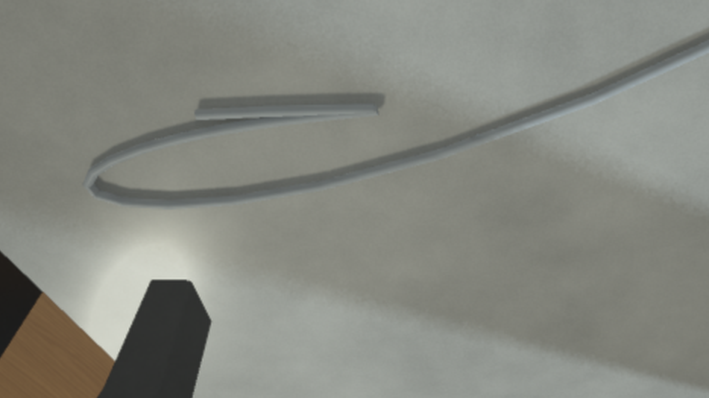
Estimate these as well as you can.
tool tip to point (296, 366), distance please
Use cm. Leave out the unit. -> 17.9
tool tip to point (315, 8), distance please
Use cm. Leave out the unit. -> 10.1
